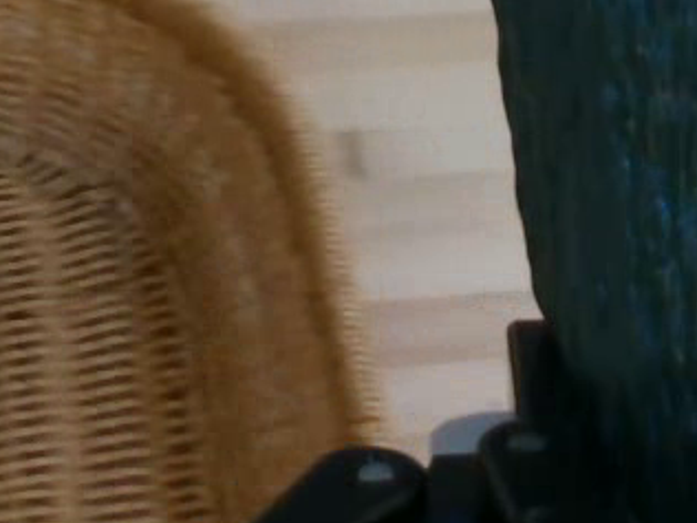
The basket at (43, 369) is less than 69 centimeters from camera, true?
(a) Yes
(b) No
(a)
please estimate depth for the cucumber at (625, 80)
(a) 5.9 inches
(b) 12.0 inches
(a)
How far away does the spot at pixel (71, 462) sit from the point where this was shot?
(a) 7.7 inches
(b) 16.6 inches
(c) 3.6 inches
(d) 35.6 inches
(b)
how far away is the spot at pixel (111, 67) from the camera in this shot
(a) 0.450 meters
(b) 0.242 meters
(a)
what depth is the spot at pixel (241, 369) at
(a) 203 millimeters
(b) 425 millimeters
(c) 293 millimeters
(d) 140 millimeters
(b)
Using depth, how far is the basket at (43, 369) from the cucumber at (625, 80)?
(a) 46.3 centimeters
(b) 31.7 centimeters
(b)
